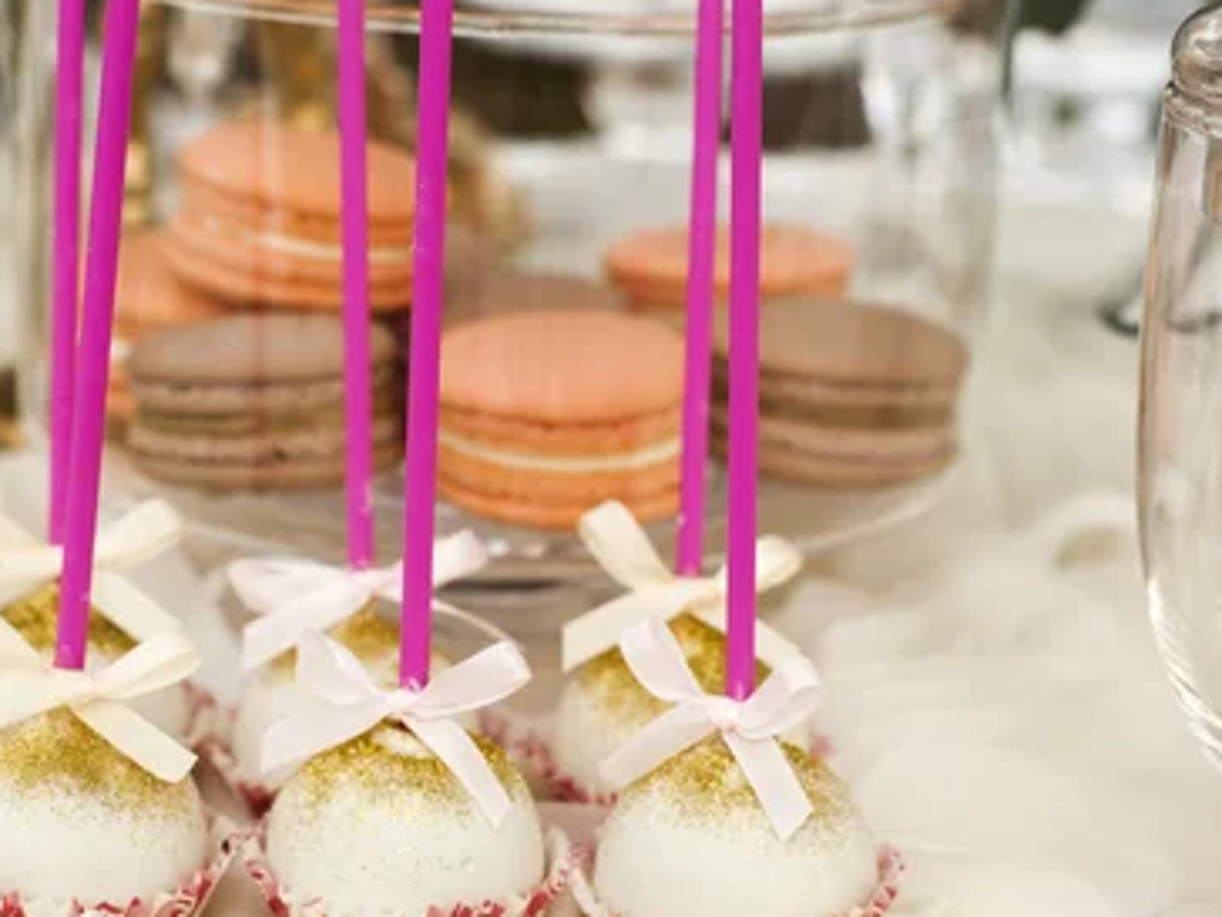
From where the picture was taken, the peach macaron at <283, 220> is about 0.549 m away.
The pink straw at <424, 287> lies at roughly 0.454 m from the camera.
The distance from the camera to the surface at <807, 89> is 0.636 m.
